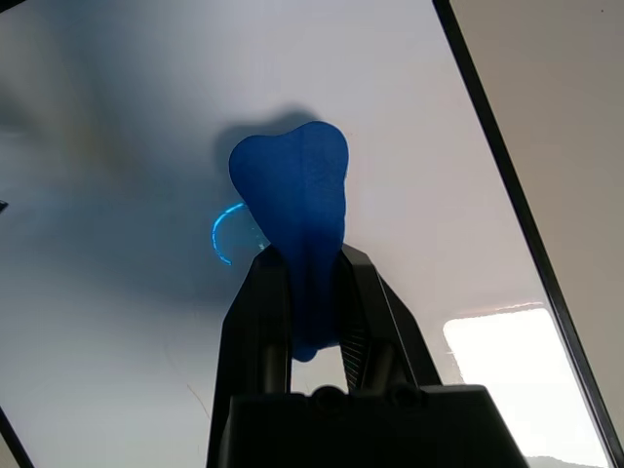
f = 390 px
Query: Find the distance between the surface at x=461, y=294 and the camera. (Unit: inches)
Result: 7 in
Query: Find the distance between the blue eraser near x=293, y=189 and the camera. (Unit: inches)
Result: 5 in
Query: Find the distance between the surface at x=260, y=184 and the camera. (Unit: inches)
Result: 5 in
Query: Find the distance between the surface at x=271, y=230 and the camera. (Unit: inches)
Result: 5 in
Query: Find the distance between the surface at x=329, y=143 and the camera. (Unit: inches)
Result: 5 in
Query: Find the distance between the surface at x=528, y=390 and the camera. (Unit: inches)
Result: 7 in
Query: What's the spatial distance between the surface at x=528, y=390 and the blue eraser near x=293, y=189, in inches?
Result: 6 in
Query: Would you say the surface at x=367, y=409 sits under 2 in away from the camera? (yes/no)
Result: no
